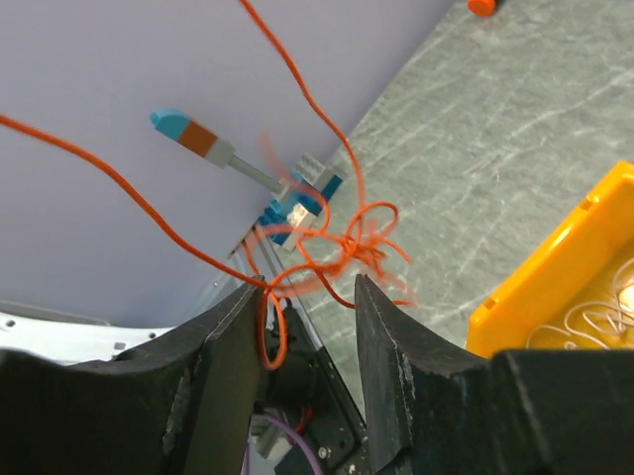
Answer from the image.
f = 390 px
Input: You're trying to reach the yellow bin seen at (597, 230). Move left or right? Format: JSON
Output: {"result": "right"}
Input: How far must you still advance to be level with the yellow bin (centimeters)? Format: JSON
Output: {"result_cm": 9}
